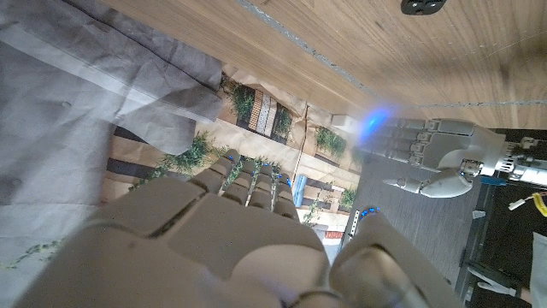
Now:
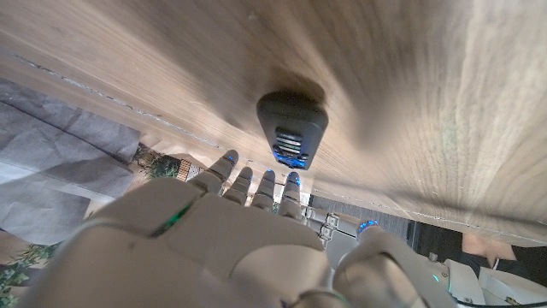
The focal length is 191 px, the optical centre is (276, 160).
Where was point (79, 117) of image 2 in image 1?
[176, 49]
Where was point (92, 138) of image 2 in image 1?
[188, 68]
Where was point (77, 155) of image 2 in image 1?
[179, 84]
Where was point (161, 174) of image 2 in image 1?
[241, 101]
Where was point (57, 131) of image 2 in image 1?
[164, 62]
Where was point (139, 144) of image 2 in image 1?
[222, 73]
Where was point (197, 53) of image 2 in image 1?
out of view
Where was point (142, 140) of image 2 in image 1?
[223, 69]
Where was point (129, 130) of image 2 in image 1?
[213, 60]
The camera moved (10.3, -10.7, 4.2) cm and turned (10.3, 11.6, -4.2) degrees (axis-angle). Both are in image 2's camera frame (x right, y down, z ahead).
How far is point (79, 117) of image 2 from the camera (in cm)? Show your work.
Same point in image 1: (176, 49)
Lens distortion: small, but non-square pixels can throw off triangulation
Depth ≈ 41.8 cm
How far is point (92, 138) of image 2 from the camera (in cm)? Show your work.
Same point in image 1: (188, 68)
Lens distortion: small, but non-square pixels can throw off triangulation
Depth ≈ 43.8 cm
